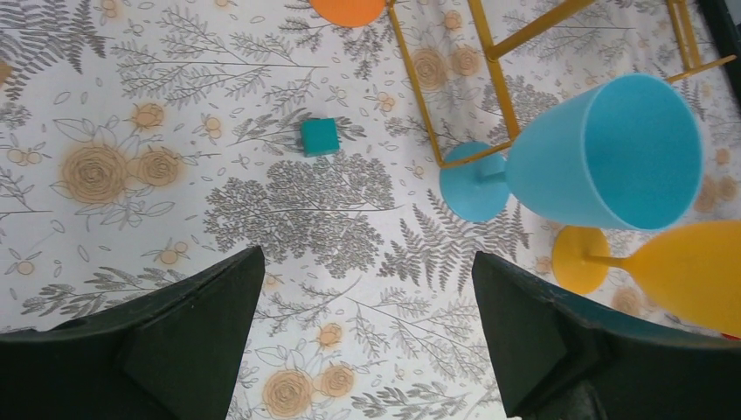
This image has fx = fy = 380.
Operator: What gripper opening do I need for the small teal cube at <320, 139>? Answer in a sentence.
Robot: The real width of the small teal cube at <320, 139> is roughly 0.026 meters.
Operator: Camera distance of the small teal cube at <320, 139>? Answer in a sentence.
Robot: The small teal cube at <320, 139> is at a depth of 0.289 meters.
